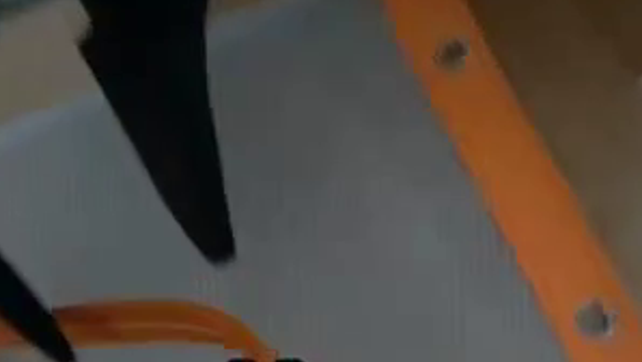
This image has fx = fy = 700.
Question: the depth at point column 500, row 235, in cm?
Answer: Somewhere near 25 cm.

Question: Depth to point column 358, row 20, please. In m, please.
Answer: 0.27 m from the camera.

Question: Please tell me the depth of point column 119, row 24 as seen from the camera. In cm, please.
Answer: Looks like 17 cm.

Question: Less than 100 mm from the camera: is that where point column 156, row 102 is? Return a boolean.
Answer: False

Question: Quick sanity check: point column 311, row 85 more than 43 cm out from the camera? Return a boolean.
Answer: False

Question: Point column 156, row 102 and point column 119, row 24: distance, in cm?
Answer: That's roughly 2 cm.

